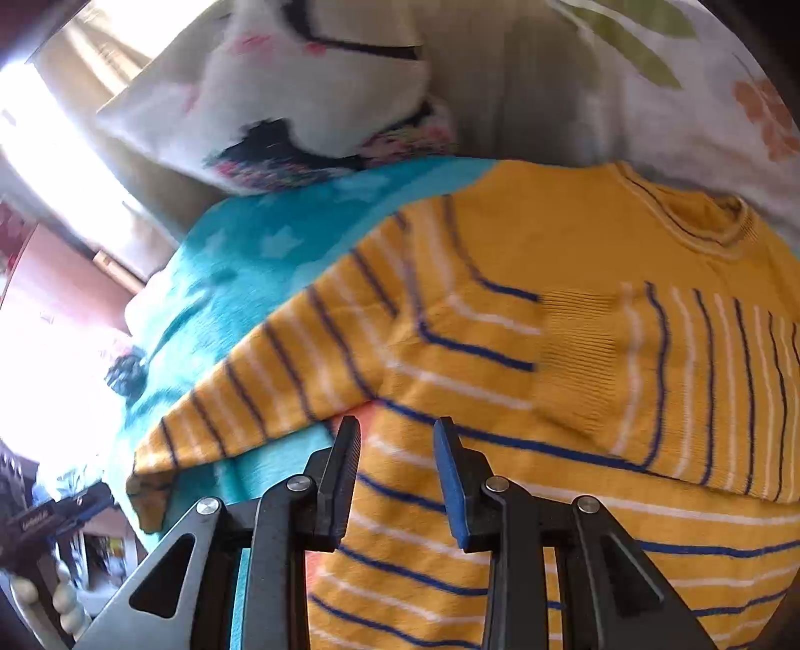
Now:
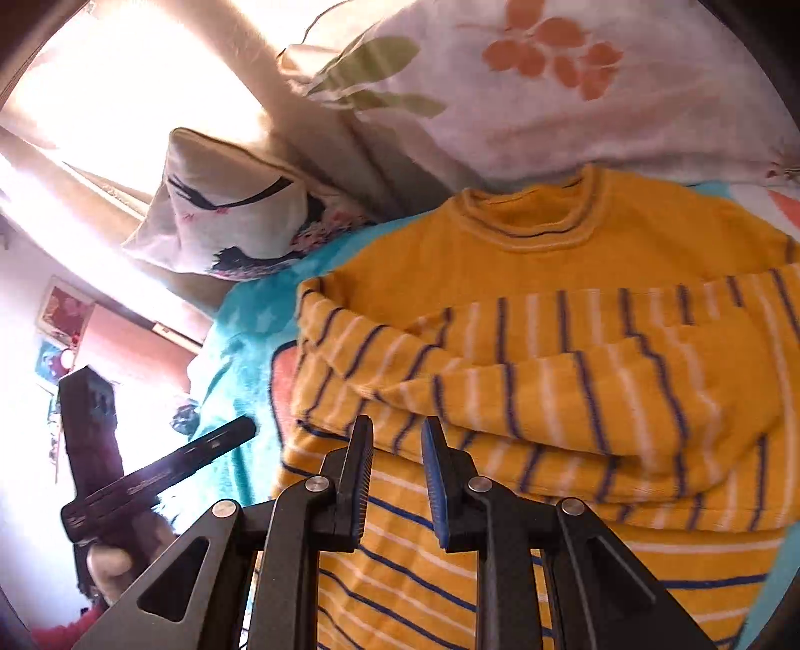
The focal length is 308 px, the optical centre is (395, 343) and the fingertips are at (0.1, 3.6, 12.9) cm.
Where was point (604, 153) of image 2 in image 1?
[750, 196]
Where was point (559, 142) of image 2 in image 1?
[730, 170]
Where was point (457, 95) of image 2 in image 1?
[696, 89]
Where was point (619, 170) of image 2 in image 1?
[759, 215]
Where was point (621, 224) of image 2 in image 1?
[758, 260]
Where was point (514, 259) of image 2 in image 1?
[687, 251]
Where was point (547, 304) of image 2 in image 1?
[730, 308]
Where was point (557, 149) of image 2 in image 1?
[724, 174]
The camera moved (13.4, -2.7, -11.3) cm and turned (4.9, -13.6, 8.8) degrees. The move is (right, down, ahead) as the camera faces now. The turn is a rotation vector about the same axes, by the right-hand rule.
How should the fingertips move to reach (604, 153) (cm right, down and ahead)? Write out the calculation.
Same point in image 1: (750, 196)
Lens distortion: too large to triangulate
Depth by eye ≈ 14.2 cm
Right of the camera ≈ 14.1 cm
Down from the camera ≈ -12.8 cm
Offset = (right, down, depth) − fingertips = (14.1, -12.8, 14.2) − (0.1, 3.6, 12.9) = (14.0, -16.4, 1.3) cm
Between the fingers? no
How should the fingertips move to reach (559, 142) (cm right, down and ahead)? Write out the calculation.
Same point in image 1: (730, 170)
Lens distortion: too large to triangulate
Depth by eye ≈ 15.1 cm
Right of the camera ≈ 10.9 cm
Down from the camera ≈ -13.4 cm
Offset = (right, down, depth) − fingertips = (10.9, -13.4, 15.1) − (0.1, 3.6, 12.9) = (10.8, -17.0, 2.2) cm
Between the fingers? no
